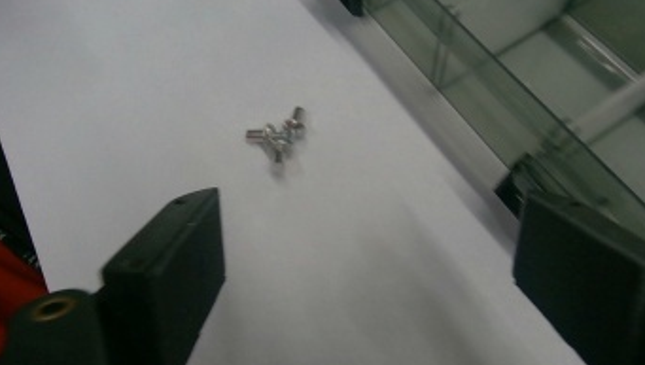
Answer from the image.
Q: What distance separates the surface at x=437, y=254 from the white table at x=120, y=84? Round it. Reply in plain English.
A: That's roughly 15cm.
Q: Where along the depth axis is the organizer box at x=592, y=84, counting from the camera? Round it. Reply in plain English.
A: Roughly 15cm.
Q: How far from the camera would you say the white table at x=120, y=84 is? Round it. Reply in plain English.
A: The camera is 18cm from the white table at x=120, y=84.
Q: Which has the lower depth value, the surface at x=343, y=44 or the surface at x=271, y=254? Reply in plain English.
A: The surface at x=271, y=254 is in front.
